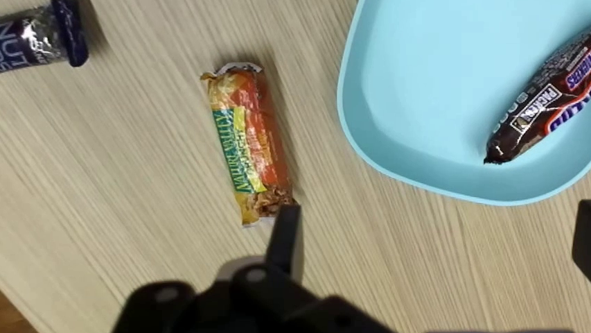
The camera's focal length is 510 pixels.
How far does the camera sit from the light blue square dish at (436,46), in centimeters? Close to 33.2 cm.
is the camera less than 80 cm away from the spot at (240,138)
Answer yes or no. yes
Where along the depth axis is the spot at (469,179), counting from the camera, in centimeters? Approximately 35.9 cm.
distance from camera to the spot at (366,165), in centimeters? 38.2 cm.
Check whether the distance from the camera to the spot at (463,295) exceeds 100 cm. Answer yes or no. no
